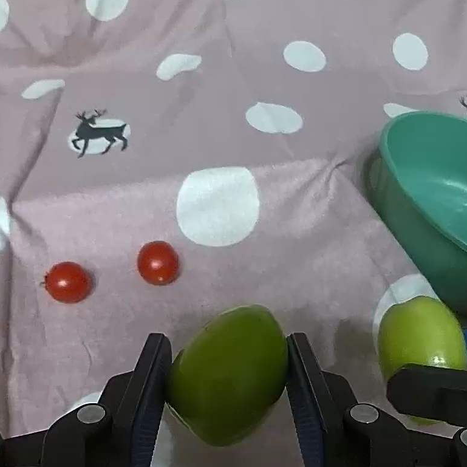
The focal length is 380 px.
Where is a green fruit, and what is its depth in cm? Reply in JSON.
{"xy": [226, 381], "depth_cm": 9.5}
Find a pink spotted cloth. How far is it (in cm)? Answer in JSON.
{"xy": [250, 76], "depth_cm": 47.8}
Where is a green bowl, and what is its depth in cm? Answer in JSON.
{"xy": [449, 186], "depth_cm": 33.7}
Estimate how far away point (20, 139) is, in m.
0.349
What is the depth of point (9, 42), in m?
0.431
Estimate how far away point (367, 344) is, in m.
0.220
